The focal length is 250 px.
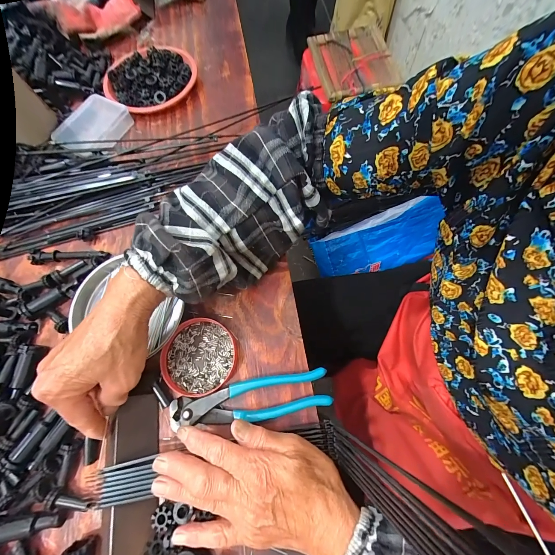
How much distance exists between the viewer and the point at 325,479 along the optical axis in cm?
21.0

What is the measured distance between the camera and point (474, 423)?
0.239 meters

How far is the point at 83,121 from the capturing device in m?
0.396

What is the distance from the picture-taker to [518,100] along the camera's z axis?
13.6 centimetres

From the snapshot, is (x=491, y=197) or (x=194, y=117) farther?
(x=194, y=117)

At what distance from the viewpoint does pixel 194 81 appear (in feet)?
1.373

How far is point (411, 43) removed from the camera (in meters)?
1.057

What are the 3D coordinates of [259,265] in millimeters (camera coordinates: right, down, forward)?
(-21, -14, 292)

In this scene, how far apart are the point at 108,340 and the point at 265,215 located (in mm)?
163

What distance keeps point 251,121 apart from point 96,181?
246 millimetres

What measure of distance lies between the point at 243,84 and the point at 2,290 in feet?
1.516

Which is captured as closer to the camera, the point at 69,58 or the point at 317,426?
the point at 317,426

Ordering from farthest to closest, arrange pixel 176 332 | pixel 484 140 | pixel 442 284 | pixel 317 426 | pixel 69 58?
pixel 69 58 > pixel 176 332 > pixel 317 426 > pixel 442 284 > pixel 484 140

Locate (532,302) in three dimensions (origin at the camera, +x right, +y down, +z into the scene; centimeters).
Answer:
(17.5, 1.7, 17.2)

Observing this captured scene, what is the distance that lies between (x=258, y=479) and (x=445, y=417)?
26.9 centimetres

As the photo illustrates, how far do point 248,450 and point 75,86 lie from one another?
60.1 cm

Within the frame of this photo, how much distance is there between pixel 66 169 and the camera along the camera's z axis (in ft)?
1.202

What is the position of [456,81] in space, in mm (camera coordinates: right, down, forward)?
(114, -124, 159)

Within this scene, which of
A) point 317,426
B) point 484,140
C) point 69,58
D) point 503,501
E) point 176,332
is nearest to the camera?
point 484,140

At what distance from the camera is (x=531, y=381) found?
0.178m

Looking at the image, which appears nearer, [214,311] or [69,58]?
[214,311]

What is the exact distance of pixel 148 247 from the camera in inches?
7.99

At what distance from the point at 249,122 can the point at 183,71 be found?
15.5cm
